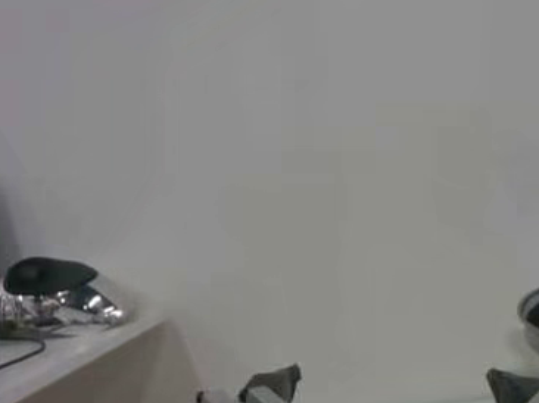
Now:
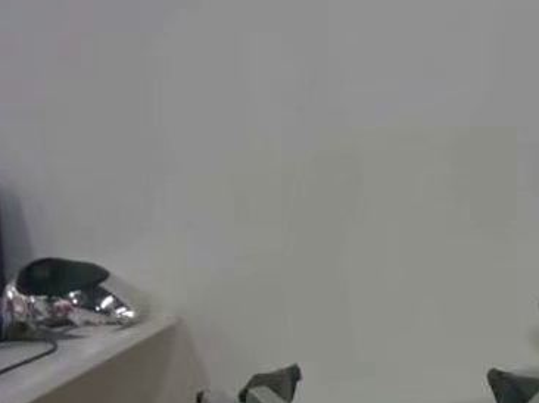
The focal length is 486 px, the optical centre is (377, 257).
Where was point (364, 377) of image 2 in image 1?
[351, 375]
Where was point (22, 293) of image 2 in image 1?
[10, 292]
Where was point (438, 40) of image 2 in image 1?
[424, 43]
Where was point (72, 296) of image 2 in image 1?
[60, 295]
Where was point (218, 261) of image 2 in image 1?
[207, 260]
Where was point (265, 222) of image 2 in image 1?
[254, 223]
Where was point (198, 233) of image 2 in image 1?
[186, 232]
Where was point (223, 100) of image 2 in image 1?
[211, 101]
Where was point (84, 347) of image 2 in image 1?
[73, 347]
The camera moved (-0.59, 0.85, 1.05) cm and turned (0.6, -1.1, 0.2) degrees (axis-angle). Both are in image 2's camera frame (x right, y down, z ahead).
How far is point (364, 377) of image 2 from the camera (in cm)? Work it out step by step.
Match in image 1: (351, 375)
Lens distortion: small
Without the rotation = (351, 375) rotated by (-0.6, 1.1, -0.2) degrees = (361, 380)
Shift in x = 361 - 364 = -3 px, too small to triangulate
Depth ≈ 73.1 cm
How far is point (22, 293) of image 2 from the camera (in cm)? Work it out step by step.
Match in image 1: (10, 292)
Lens distortion: too large to triangulate
Depth ≈ 66.3 cm
